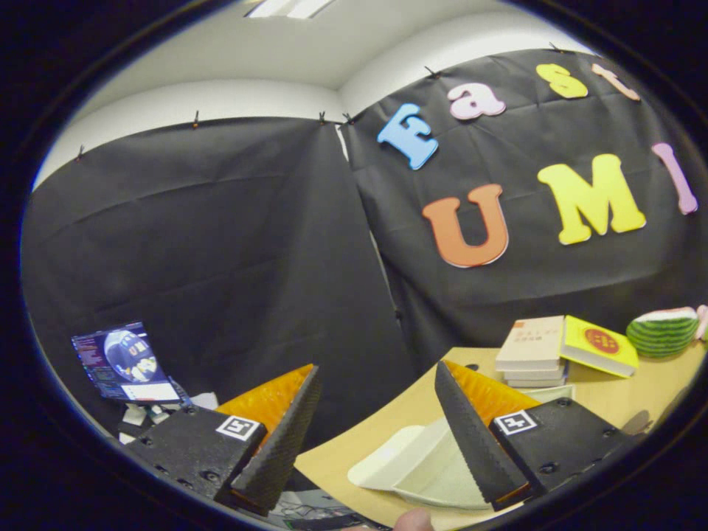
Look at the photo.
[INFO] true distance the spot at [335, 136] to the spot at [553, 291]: 121cm
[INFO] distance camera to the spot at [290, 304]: 79cm
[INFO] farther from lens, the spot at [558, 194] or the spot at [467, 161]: the spot at [467, 161]
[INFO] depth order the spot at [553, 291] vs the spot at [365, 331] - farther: the spot at [365, 331]
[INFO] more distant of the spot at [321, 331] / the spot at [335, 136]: the spot at [335, 136]
